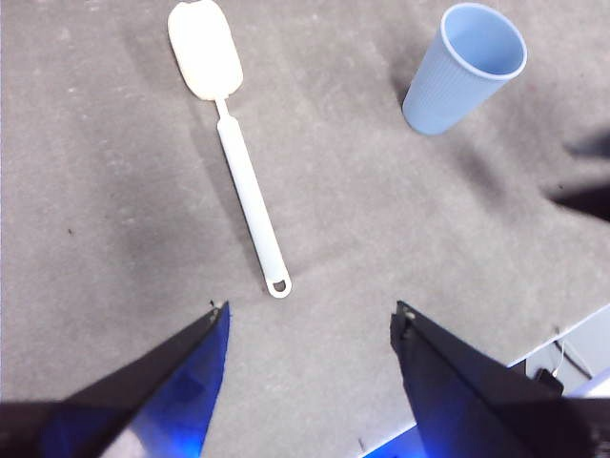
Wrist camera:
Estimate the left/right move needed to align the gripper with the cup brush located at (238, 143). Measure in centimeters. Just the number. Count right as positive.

-6.6

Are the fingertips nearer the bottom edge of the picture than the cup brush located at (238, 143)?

yes

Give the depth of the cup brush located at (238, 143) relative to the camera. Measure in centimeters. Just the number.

38.7

